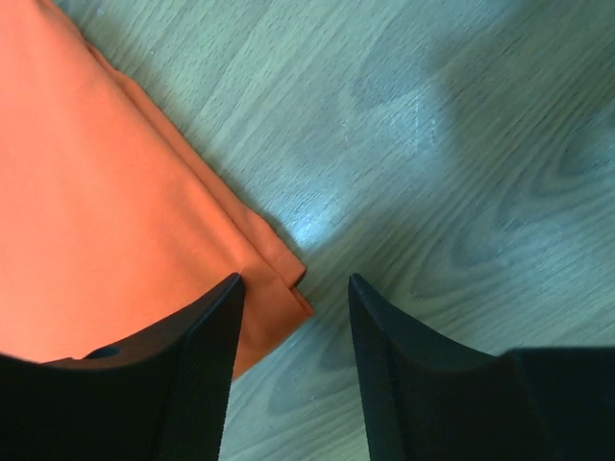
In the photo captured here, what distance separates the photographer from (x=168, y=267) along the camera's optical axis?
0.496 feet

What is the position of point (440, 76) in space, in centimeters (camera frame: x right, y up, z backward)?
(4.7, 5.7, -13.4)

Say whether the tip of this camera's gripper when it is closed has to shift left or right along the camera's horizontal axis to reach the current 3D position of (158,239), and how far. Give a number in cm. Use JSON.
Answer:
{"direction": "left", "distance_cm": 5.4}

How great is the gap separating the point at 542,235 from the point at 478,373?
111mm

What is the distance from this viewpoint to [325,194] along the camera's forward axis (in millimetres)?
151

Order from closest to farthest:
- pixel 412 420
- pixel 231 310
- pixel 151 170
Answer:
pixel 412 420 → pixel 231 310 → pixel 151 170

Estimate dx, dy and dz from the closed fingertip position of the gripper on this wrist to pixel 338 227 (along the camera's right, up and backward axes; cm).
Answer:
(1.8, 2.2, -0.2)

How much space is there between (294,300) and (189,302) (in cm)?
4.3

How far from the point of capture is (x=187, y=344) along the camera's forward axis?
0.273ft

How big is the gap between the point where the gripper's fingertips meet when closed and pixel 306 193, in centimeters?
3.6

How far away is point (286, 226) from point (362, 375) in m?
0.070

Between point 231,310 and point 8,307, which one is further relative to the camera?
point 8,307

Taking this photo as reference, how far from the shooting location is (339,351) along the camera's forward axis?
0.158m

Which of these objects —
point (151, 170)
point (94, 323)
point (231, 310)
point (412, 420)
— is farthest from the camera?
point (94, 323)

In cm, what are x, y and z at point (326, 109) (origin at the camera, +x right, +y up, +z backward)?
(0.6, 4.9, -14.7)

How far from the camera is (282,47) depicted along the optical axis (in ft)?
0.490

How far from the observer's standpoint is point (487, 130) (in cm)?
13.2

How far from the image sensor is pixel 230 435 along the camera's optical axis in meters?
0.179

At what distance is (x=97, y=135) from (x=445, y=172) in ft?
0.447

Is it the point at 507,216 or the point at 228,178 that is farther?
the point at 228,178

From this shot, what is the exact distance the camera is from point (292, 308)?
5.99 inches

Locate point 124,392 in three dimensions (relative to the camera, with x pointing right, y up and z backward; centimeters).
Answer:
(-2.8, -2.4, -5.6)

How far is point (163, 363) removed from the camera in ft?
0.231

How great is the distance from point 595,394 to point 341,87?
0.134m

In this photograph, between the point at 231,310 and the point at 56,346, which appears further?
the point at 56,346

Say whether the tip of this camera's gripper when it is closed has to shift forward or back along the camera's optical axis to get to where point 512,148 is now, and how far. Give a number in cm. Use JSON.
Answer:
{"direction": "back", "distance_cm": 1.9}

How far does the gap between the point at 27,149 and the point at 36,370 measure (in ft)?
0.535
